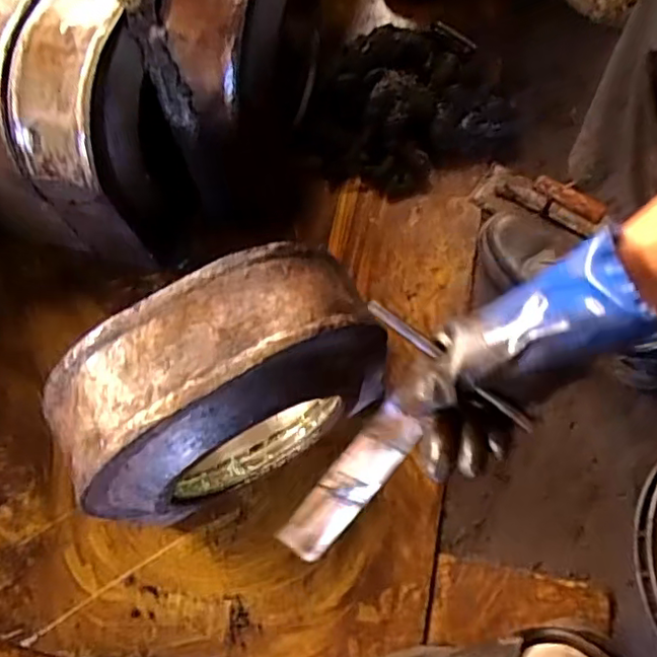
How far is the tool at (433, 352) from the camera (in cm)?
46.7
